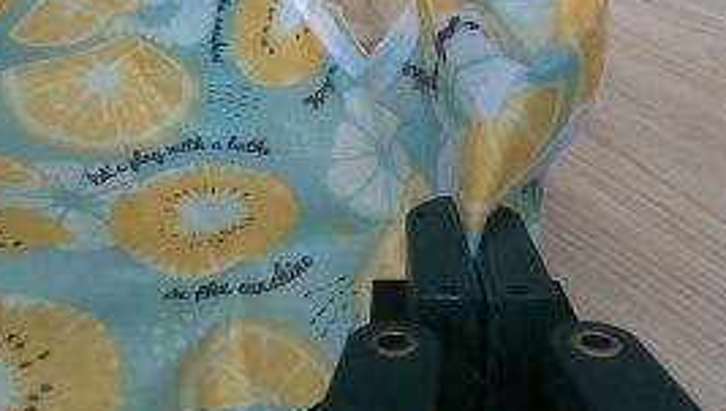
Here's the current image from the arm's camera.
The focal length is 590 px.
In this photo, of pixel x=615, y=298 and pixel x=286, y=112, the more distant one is pixel x=286, y=112.
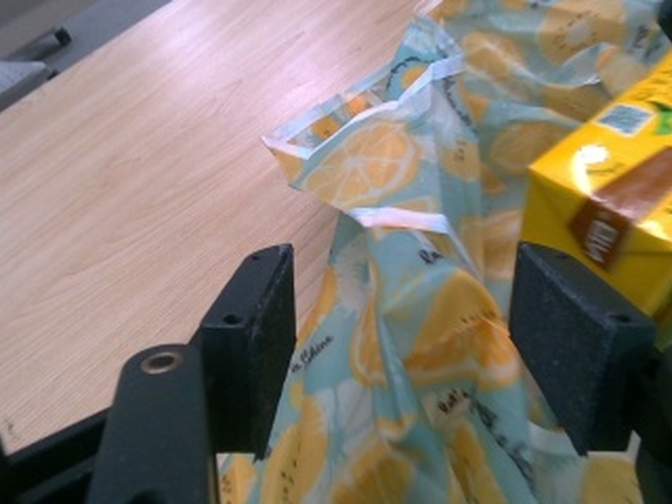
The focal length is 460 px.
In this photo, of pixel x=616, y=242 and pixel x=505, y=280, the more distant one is pixel x=505, y=280.
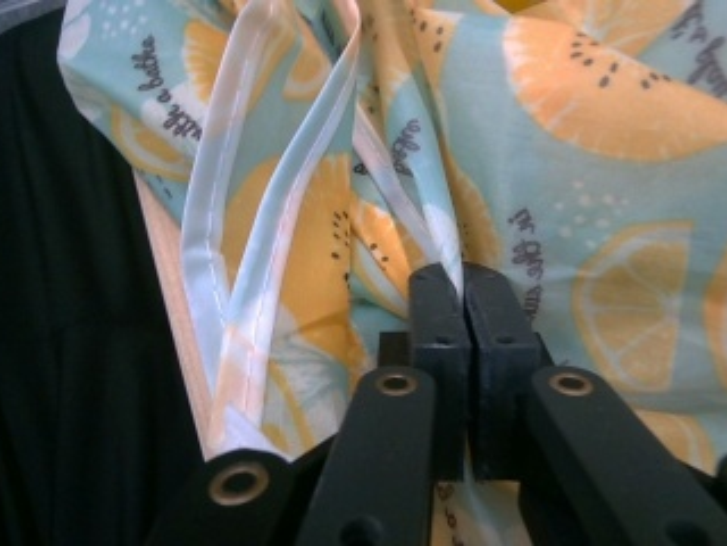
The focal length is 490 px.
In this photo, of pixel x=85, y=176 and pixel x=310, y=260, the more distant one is pixel x=85, y=176.
